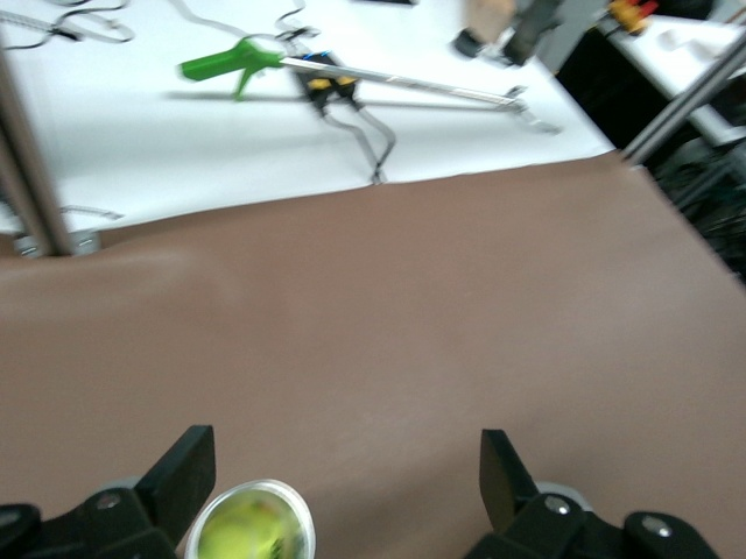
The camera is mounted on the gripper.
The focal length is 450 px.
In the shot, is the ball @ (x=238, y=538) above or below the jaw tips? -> below
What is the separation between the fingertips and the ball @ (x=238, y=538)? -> 18.9 centimeters
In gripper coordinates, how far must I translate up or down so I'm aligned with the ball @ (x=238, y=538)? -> down 11.8 centimeters
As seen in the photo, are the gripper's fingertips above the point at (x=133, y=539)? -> yes
